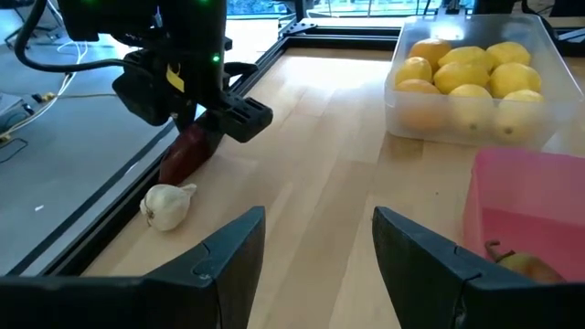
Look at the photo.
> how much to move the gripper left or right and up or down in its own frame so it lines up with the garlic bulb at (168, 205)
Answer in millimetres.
Left by 137 millimetres; down by 80 millimetres
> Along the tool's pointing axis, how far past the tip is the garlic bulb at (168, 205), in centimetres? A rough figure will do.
About 17 centimetres
